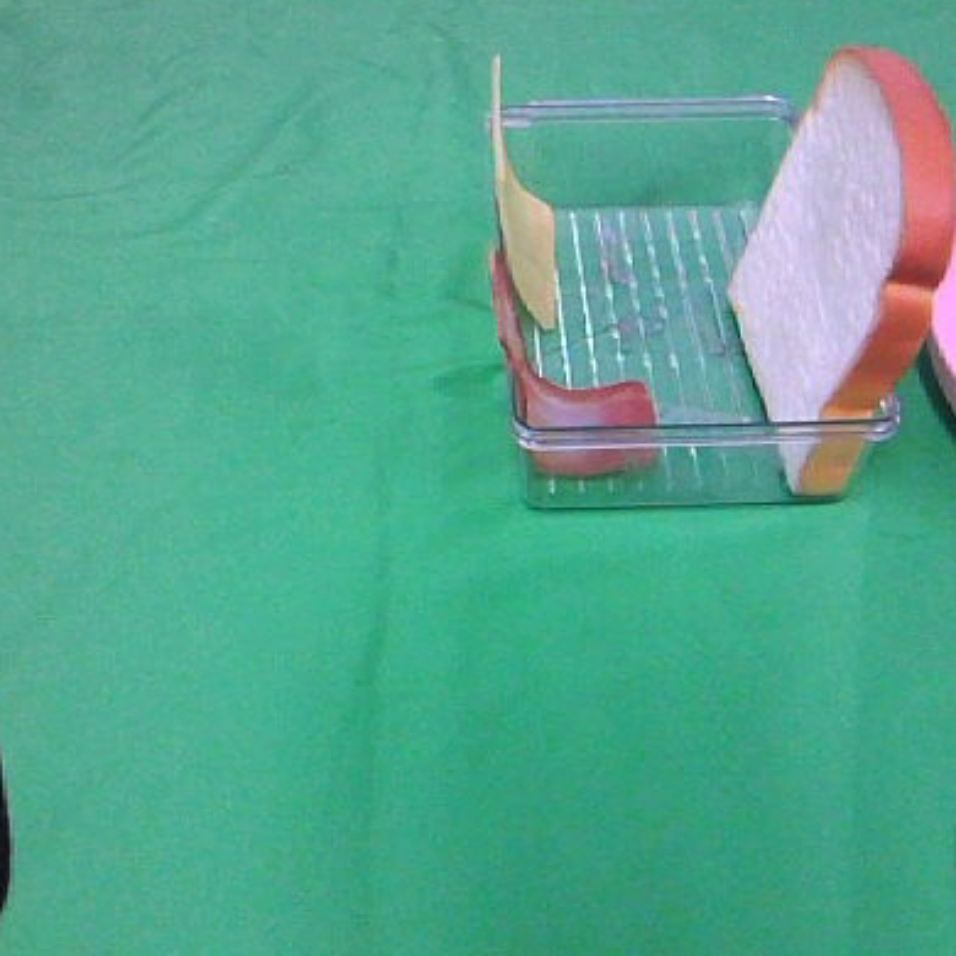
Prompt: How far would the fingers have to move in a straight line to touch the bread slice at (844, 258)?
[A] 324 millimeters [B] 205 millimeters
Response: A

